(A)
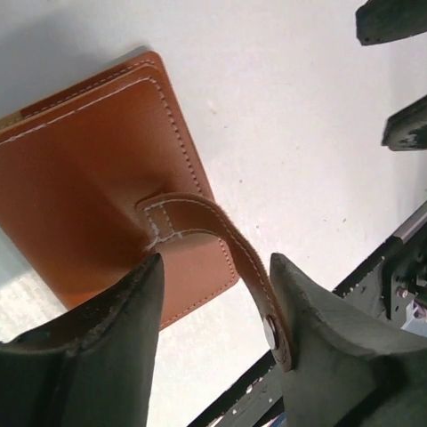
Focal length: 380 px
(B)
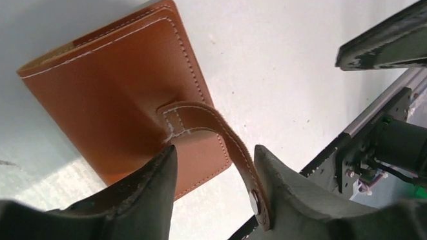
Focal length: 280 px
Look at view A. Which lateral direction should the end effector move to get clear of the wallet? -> right
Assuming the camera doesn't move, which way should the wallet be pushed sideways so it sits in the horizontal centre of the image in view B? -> right
